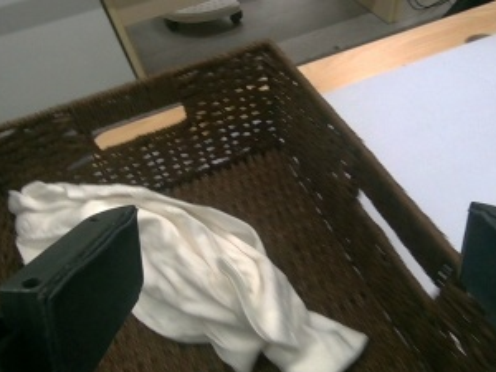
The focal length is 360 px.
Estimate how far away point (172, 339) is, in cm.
26.8
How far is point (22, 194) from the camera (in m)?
0.291
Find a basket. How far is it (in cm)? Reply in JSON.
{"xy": [263, 157], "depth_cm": 37.3}
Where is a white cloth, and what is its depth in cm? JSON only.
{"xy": [220, 300], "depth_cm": 22.5}
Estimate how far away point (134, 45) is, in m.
1.773
